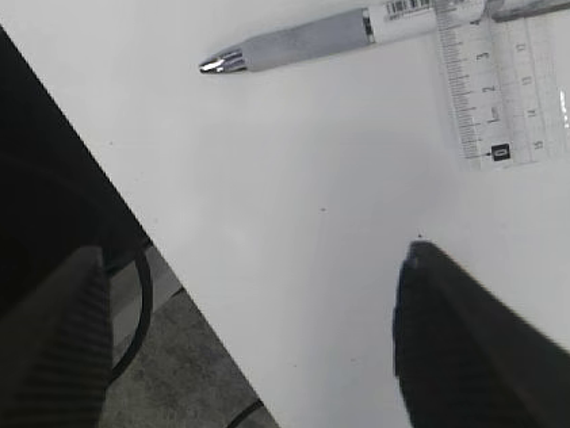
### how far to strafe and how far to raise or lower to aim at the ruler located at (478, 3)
0.07 meters right, then 0.03 meters up.

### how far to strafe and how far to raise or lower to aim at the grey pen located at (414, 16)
0.05 meters right, then 0.02 meters up.

